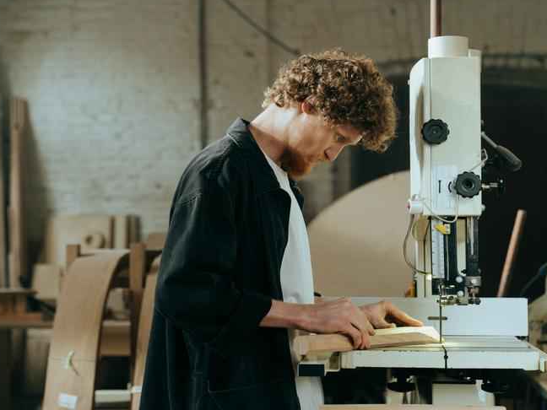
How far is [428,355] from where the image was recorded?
75.7 inches

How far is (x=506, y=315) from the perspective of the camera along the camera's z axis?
2.33m

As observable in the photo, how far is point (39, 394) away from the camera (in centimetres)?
565

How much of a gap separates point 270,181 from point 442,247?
65 centimetres

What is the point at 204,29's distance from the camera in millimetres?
5717

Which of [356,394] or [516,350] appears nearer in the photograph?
[516,350]

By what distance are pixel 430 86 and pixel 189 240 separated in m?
0.94

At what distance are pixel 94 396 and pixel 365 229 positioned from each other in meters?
1.86

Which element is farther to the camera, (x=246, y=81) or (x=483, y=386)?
(x=246, y=81)

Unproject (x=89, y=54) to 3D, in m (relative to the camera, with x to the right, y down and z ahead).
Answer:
(-1.34, -1.10, 5.81)

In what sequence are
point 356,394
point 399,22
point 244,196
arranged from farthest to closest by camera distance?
1. point 399,22
2. point 356,394
3. point 244,196

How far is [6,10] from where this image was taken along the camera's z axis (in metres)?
5.89

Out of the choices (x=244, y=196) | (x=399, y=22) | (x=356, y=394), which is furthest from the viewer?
(x=399, y=22)

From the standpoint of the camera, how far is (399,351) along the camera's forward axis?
1938 millimetres

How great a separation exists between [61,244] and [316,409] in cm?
402

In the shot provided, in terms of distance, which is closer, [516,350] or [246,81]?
[516,350]

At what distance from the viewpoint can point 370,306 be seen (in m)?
2.18

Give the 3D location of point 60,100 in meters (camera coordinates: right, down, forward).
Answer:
(-1.56, -0.76, 5.83)

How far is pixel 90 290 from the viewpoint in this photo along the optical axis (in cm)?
347

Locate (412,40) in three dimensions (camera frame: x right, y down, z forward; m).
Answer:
(0.96, -1.14, 5.54)

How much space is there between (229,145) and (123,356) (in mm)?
3346

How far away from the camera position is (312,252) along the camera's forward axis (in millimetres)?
4459

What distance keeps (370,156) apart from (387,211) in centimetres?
125
